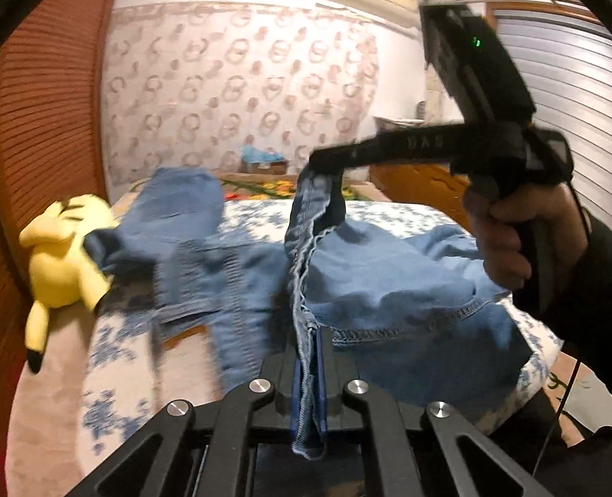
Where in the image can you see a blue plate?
No blue plate visible
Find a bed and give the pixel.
(x=113, y=393)
